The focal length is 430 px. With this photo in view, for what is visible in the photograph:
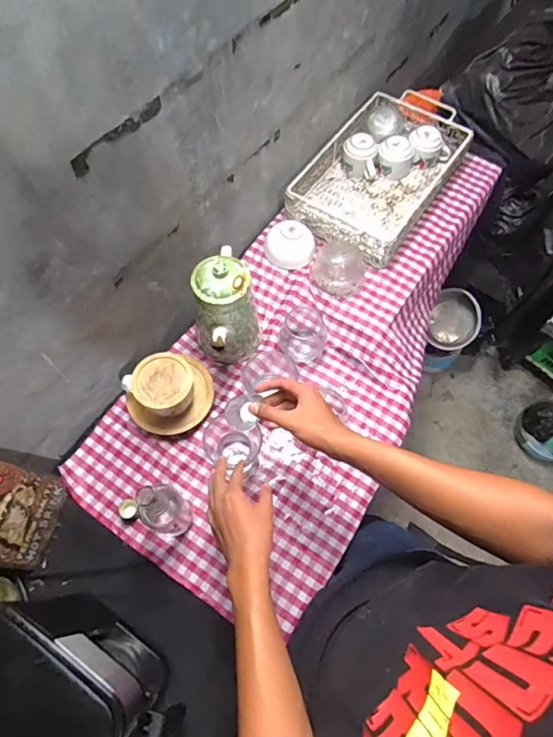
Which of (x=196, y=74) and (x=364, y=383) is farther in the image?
(x=364, y=383)

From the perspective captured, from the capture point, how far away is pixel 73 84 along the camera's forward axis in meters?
0.45

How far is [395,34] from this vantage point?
1.03 metres

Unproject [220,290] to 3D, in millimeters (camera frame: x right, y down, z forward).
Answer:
(-90, -125, 696)

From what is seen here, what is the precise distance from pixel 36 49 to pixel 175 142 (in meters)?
0.23

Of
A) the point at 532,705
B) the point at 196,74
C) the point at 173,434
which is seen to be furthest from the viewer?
the point at 173,434

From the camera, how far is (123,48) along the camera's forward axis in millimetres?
472

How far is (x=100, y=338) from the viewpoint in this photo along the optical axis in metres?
0.71

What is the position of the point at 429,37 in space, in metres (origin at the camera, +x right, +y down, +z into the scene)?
(0.437, -0.946, 1.239)

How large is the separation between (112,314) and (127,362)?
0.14m

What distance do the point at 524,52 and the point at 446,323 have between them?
31.48 inches

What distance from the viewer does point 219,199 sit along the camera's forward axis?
30.87 inches

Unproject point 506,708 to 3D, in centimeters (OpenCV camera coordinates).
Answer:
(11.3, 16.8, 21.4)

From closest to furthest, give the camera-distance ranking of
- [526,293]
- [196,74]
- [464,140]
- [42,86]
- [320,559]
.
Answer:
[42,86]
[196,74]
[320,559]
[464,140]
[526,293]

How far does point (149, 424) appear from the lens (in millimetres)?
787

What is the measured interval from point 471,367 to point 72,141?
1.59 meters

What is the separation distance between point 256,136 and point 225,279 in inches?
11.31

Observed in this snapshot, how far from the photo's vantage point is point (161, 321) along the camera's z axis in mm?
840

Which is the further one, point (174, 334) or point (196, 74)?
point (174, 334)

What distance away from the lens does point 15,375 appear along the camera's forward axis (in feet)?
1.95

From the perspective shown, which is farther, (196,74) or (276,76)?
(276,76)

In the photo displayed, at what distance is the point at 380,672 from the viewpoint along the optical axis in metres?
0.33

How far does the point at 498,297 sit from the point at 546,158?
43.1cm
